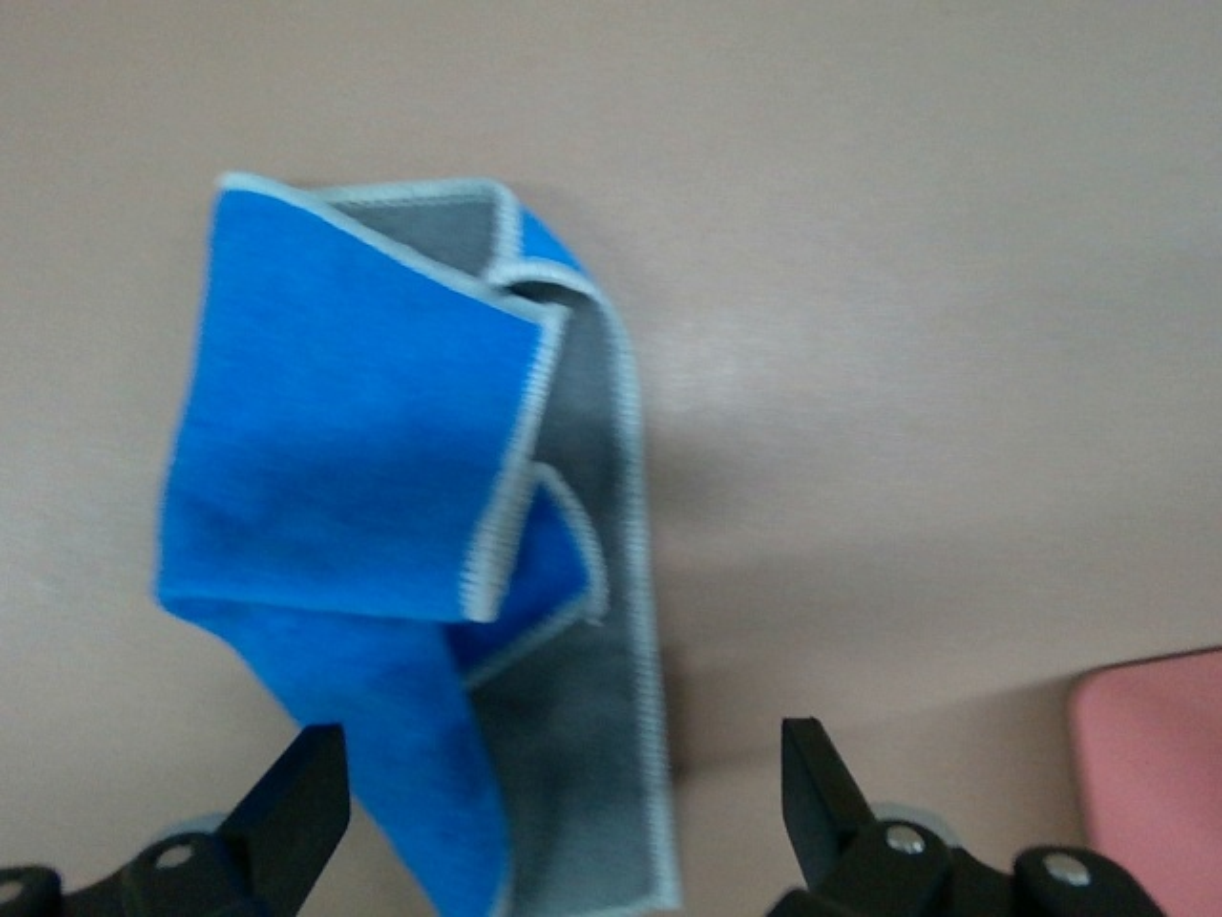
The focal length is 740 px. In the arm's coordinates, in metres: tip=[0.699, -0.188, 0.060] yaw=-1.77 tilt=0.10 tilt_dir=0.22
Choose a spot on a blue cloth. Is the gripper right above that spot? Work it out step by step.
Blue cloth: pixel (371, 530)
Going straight down, the gripper lands at: (587, 647)
Error right in the picture ≈ -0.047 m
Error up in the picture ≈ 0.044 m
Picture right, in the arm's axes = (cos(yaw), sin(yaw)) = (cos(-1.77), sin(-1.77)) = (-0.198, -0.980)
Picture up, in the arm's axes = (-sin(yaw), cos(yaw)) = (0.980, -0.198)
Move = error right × picture right + error up × picture up = -0.047 × (-0.198, -0.980) + 0.044 × (0.980, -0.198) = (0.052, 0.037) m
Target = tip + move = (0.699, -0.188) + (0.052, 0.037) = (0.751, -0.151) m
Distance to move = √(0.052² + 0.037²) = 0.064 m
Lined up (within 0.02 m)? 0.064 ≥ 0.02, so no
